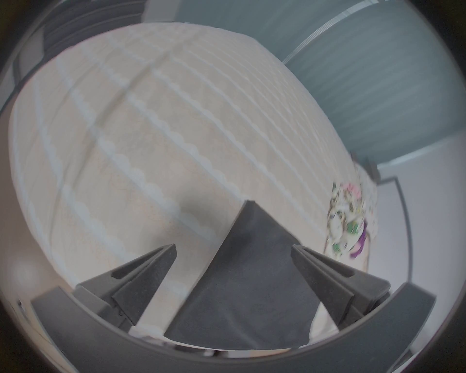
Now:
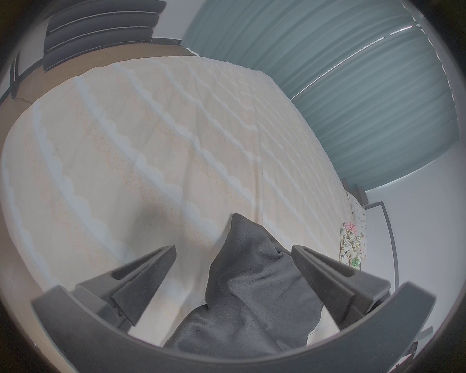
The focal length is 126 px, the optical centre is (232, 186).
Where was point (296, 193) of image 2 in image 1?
[213, 94]
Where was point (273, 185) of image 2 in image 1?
[166, 79]
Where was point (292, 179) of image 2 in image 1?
[213, 84]
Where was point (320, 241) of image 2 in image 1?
[266, 164]
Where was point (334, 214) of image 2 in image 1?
[321, 162]
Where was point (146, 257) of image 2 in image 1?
on the gripper
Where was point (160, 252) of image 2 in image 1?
on the gripper
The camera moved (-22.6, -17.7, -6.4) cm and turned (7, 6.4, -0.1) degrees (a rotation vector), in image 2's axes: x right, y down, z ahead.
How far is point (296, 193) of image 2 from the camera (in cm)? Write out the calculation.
In image 1: (213, 94)
Lens distortion: too large to triangulate
Depth by eye ≈ 30.0 cm
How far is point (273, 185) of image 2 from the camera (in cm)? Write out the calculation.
In image 1: (166, 79)
Lens distortion: too large to triangulate
Depth by eye ≈ 24.6 cm
